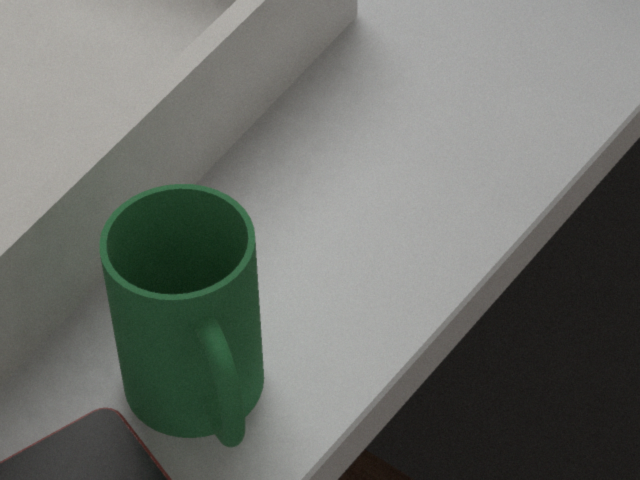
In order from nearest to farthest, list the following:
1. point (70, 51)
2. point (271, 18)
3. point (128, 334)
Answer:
point (128, 334) → point (271, 18) → point (70, 51)

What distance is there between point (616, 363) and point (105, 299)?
0.668m

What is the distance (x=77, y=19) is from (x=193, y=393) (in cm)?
30.6

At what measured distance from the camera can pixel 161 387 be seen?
0.681 m

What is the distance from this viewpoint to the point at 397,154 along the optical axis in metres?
0.829

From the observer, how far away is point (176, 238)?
2.296 feet

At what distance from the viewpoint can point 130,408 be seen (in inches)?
28.32

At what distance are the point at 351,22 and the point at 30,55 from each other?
0.610 feet

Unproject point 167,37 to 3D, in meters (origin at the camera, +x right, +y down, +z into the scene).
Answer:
(-0.088, -0.117, 0.890)

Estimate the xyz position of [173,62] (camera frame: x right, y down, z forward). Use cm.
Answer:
(-7.3, -8.8, 76.8)

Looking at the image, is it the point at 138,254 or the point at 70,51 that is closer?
the point at 138,254

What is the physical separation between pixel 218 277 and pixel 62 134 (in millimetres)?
170

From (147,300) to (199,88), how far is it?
0.173 meters

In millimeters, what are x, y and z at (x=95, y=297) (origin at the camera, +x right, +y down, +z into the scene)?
(-111, 28, 764)

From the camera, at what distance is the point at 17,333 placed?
72.2 centimetres

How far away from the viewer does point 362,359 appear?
2.418 ft

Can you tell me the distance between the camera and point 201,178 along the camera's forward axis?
2.685 feet

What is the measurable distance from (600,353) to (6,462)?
0.742m

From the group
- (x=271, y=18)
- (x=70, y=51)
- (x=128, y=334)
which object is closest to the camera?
(x=128, y=334)

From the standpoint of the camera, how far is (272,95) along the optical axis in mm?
852

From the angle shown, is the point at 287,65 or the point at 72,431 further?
the point at 287,65

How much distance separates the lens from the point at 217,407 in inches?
26.95

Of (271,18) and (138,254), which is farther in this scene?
(271,18)
